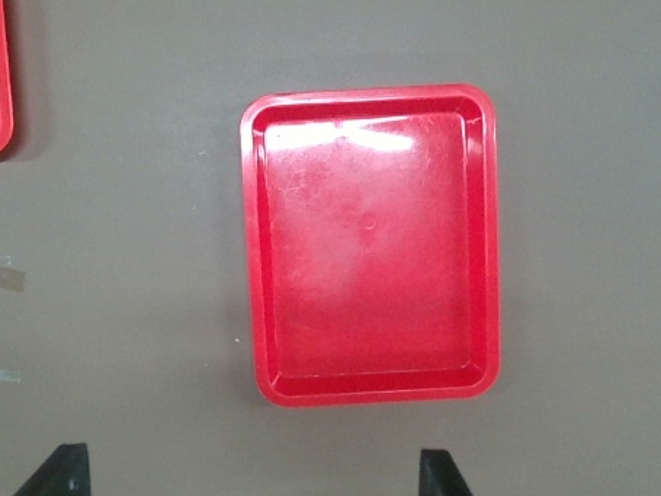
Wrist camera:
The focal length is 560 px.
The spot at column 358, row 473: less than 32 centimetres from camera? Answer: No
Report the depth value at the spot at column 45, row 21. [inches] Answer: The camera is 23.1 inches from the spot at column 45, row 21.
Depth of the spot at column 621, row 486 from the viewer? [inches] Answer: Maybe 26.3 inches.
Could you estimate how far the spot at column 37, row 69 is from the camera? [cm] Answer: About 59.0 centimetres.
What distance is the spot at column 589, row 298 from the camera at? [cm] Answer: About 64.6 centimetres from the camera.
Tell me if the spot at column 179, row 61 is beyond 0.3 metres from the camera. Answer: Yes
